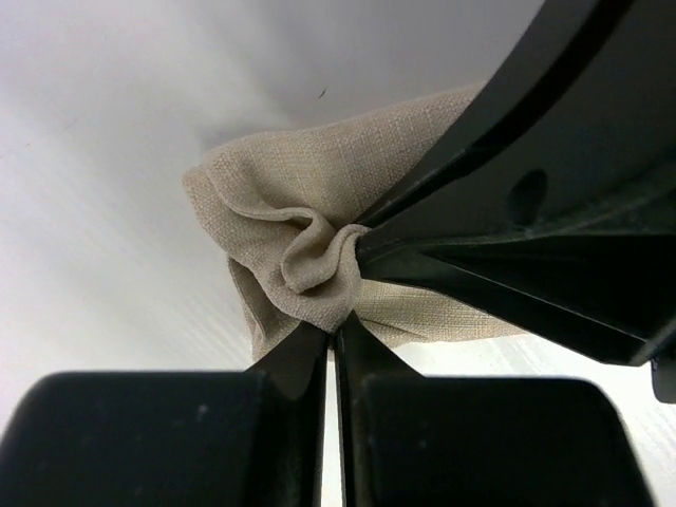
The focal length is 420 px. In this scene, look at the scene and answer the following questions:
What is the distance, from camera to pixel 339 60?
12.1cm

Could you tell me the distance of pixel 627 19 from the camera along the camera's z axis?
4.3 cm

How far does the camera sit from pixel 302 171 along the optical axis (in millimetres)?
120

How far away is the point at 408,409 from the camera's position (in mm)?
34

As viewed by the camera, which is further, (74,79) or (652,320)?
(74,79)

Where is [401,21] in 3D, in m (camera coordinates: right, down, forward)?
(0.018, -0.066, 0.116)

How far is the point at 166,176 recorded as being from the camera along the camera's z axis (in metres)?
0.139

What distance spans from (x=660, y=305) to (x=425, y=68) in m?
0.086

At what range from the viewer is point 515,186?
61 mm

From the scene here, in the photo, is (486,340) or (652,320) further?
(486,340)

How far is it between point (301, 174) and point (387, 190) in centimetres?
2.5

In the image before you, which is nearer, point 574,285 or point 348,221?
point 574,285

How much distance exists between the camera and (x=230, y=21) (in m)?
0.118

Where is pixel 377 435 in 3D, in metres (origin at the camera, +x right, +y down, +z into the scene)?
(0.003, 0.015, 0.035)

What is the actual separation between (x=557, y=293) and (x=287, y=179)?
0.250 ft

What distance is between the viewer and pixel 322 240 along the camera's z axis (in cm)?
12.4

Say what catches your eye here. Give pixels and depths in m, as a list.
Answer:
- bunched napkin (286, 202): 0.125 m

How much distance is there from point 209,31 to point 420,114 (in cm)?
6.6
